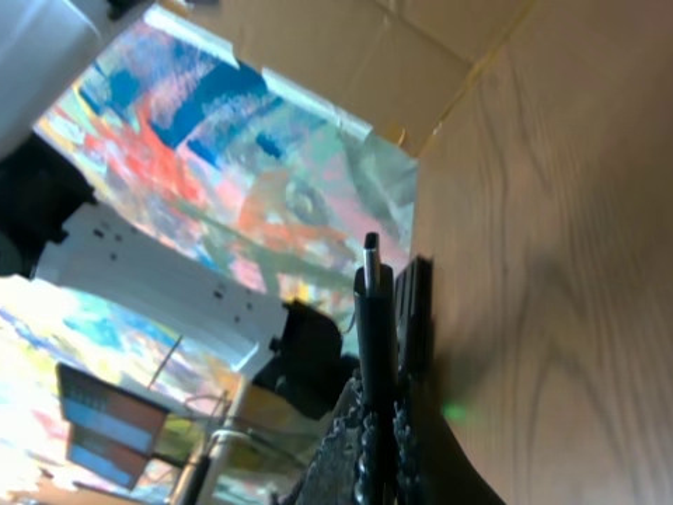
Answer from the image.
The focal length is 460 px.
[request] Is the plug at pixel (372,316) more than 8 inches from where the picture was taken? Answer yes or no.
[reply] No.
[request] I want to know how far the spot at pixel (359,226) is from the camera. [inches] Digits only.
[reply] 42.7
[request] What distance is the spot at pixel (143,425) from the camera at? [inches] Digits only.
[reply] 67.4
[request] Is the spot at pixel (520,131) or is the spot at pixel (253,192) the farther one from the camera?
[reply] spot at pixel (253,192)
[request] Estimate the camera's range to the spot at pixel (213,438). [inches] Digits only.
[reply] 61.4
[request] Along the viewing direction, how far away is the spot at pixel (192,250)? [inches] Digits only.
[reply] 49.6
